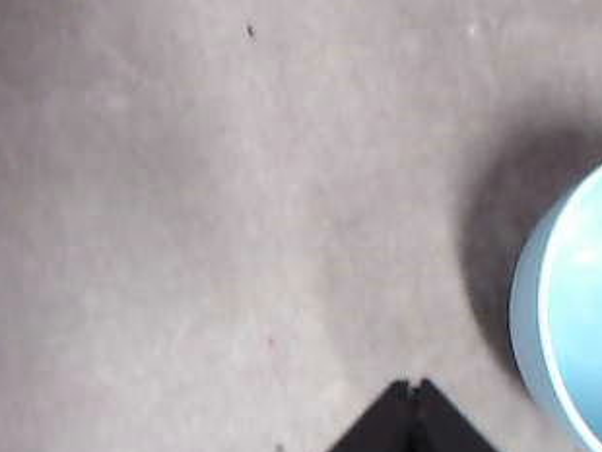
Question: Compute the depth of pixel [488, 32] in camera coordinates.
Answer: It's about 0.357 m away.

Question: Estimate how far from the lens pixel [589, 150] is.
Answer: Around 0.363 m.

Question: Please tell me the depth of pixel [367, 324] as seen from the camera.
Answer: It's roughly 0.322 m from the lens.

